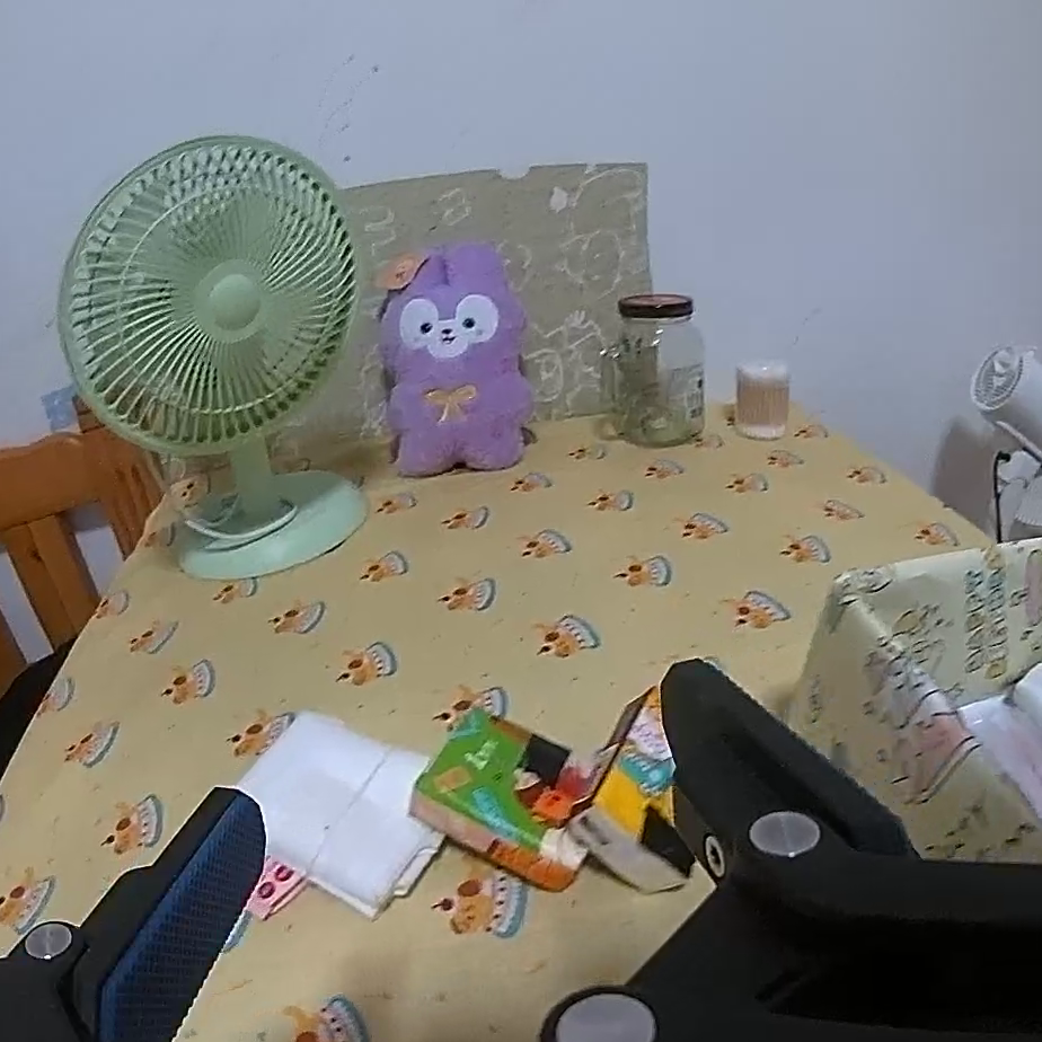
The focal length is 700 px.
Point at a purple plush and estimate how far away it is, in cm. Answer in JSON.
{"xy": [460, 403], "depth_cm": 60.0}
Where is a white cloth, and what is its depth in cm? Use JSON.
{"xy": [335, 789], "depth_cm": 27.4}
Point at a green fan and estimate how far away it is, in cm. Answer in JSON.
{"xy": [209, 281], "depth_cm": 35.8}
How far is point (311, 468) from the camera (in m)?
0.673
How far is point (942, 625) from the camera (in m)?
0.267
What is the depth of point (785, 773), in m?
0.075
